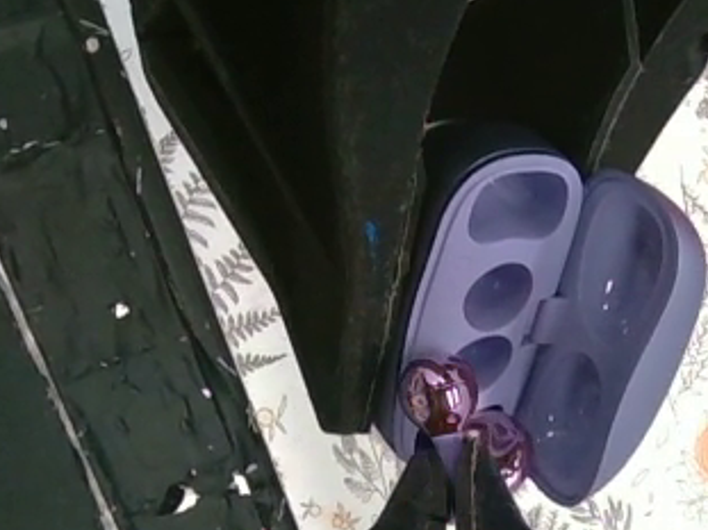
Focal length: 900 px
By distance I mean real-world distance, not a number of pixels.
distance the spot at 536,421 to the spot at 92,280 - 289 mm
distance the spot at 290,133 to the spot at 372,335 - 35 mm
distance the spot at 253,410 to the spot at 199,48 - 287 mm
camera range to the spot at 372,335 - 148 mm
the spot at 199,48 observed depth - 156 mm
